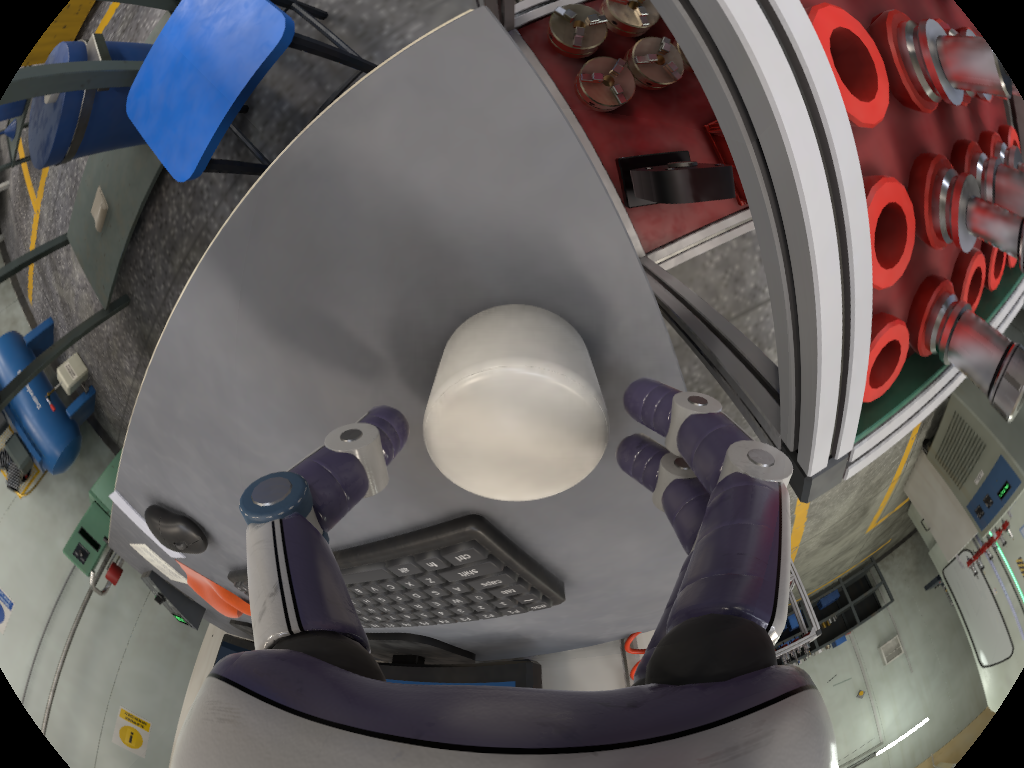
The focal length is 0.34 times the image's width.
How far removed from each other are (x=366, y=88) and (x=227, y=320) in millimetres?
127

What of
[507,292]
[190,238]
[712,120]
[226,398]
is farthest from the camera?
[190,238]

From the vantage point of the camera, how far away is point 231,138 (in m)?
0.58

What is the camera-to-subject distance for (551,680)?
42.8 centimetres

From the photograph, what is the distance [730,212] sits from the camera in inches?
18.61

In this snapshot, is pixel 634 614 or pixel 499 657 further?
pixel 499 657

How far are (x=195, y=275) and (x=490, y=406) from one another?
0.539 ft

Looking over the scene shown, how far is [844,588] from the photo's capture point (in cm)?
260.5

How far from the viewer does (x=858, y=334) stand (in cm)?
10.4

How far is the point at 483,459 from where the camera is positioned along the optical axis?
11.8cm

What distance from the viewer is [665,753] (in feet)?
0.05

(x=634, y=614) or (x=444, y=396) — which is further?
(x=634, y=614)

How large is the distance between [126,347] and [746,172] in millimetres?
2049

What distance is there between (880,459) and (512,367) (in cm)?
271.5

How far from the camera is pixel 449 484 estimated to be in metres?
0.19

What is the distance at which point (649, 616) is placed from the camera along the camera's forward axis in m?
0.35

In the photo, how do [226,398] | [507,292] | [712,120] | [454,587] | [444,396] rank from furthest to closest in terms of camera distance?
1. [712,120]
2. [454,587]
3. [226,398]
4. [507,292]
5. [444,396]

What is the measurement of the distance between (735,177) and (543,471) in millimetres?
587

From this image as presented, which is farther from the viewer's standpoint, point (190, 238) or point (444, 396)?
point (190, 238)

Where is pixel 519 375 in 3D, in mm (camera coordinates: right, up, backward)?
(2, 2, -100)

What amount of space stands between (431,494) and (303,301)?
0.13 m

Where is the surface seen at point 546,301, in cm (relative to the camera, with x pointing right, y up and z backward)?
(1.3, 3.2, -13.4)

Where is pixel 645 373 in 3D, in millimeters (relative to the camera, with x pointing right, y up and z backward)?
(61, 5, -152)
